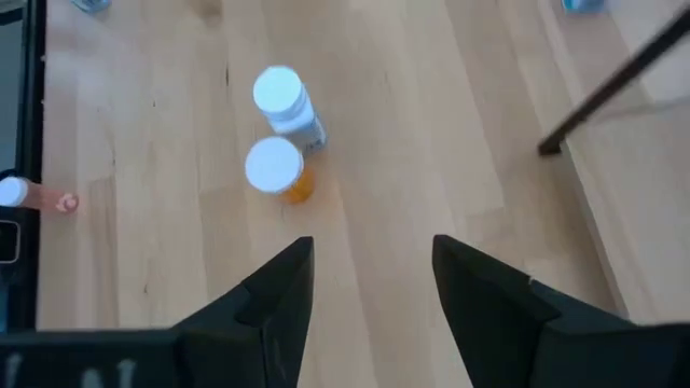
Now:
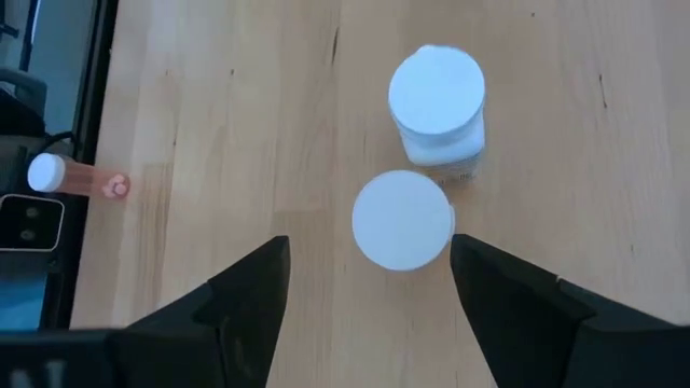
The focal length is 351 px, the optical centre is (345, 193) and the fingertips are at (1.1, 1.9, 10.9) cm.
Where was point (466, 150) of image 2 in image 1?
[305, 120]
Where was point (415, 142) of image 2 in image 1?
[275, 120]
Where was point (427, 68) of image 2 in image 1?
[272, 78]
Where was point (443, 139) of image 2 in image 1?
[289, 113]
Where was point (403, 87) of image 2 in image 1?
[261, 90]
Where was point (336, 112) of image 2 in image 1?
[233, 120]
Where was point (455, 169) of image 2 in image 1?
[306, 135]
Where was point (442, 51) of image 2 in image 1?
[279, 69]
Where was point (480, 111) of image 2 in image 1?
[305, 96]
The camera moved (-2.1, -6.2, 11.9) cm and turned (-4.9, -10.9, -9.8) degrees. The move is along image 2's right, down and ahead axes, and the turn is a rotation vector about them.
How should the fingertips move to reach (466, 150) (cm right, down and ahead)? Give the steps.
In image 1: (305, 120)
Lens distortion: small
With the camera's turn undone = (305, 120) rotated by (4.9, 10.9, 9.8) degrees = (387, 88)
Shift in x = 387 - 466 = -79 px
Pixels from centre = 387 - 345 = 42 px
Depth = (focal length * move right - pixels from centre * move ahead) / shift = (351 * (-2.1) - 42 * 11.9) / (-79) = (-737.1 - 499.8) / (-79) = -1236.9 / (-79) = 15.7 cm
Right of the camera = (x - centre x) * depth / focal length = (466 - 345) * 15.7 / 351 = 5.4 cm
Down from the camera = (y - centre y) * depth / focal length = (150 - 193) * 15.7 / 351 = -1.9 cm
Offset = (right, down, depth) - fingertips = (5.4, -1.9, 15.7) - (1.1, 1.9, 10.9) = (4.3, -3.8, 4.8) cm
Between the fingers? no
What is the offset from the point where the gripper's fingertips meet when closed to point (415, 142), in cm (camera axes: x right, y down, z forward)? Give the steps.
In image 1: (275, 120)
Lens distortion: small
With the camera's turn undone = (275, 120) rotated by (4.9, 10.9, 9.8) degrees = (358, 84)
Shift in y = 84 - 142 = -58 px
Pixels from centre = 84 - 193 = -109 px
Depth = (focal length * move down - pixels from centre * move ahead) / shift = (351 * (-6.2) - (-109) * 11.9) / (-58) = (-2176.2 - (-1297.1)) / (-58) = -879.1 / (-58) = 15.2 cm
Right of the camera = (x - centre x) * depth / focal length = (415 - 345) * 15.2 / 351 = 3.0 cm
Down from the camera = (y - centre y) * depth / focal length = (142 - 193) * 15.2 / 351 = -2.2 cm
Offset = (right, down, depth) - fingertips = (3.0, -2.2, 15.2) - (1.1, 1.9, 10.9) = (1.9, -4.1, 4.3) cm
Between the fingers? no
